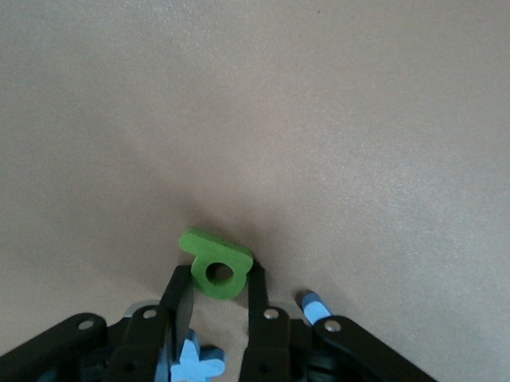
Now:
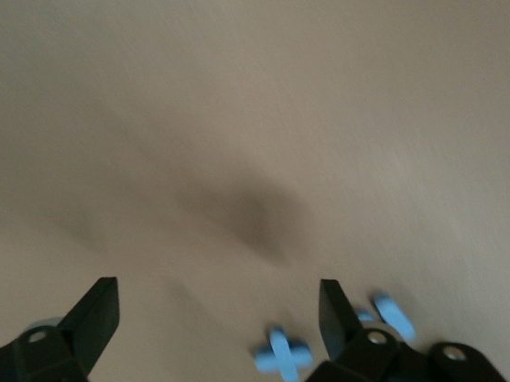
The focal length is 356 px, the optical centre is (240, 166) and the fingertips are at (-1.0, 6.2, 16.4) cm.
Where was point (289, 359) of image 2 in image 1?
[195, 365]
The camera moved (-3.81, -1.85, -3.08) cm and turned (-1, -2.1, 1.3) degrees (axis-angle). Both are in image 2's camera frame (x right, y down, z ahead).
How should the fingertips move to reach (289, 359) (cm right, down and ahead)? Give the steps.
In image 1: (195, 365)
Lens distortion: small
With the camera's turn undone = (195, 365) rotated by (1, 2.1, -1.3) degrees = (213, 357)
Disparity in x = 213 - 289 = -76 px
Pixels from centre = 213 - 240 = -27 px
Depth = (focal length * move right - pixels from centre * move ahead) / disparity = (356 * (-3.81) - (-27) * (-3.08)) / (-76) = (-1356.36 - 83.16) / (-76) = -1439.52 / (-76) = 18.9 cm
Right of the camera ≈ 2.6 cm
Down from the camera ≈ 10.4 cm
From the fingertips = (right, down, depth) - fingertips = (2.6, 10.4, 18.9) - (-1.0, 6.2, 16.4) = (3.6, 4.2, 2.5) cm
Would closing now pinch that exact spot? no
